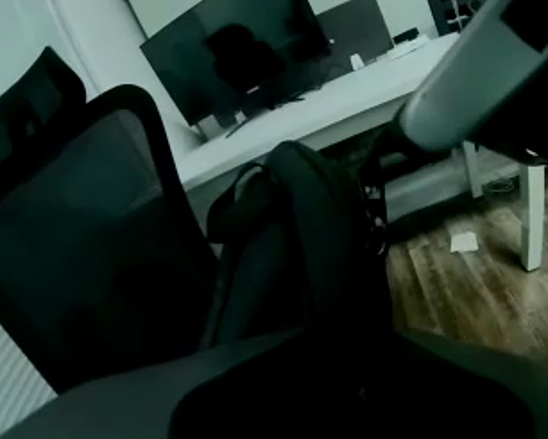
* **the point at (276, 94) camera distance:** 106.9 centimeters
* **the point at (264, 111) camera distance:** 111.0 centimeters
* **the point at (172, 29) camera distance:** 86.8 centimeters
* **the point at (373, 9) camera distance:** 80.5 centimeters
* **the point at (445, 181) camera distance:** 123.7 centimeters
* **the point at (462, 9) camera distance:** 86.9 centimeters
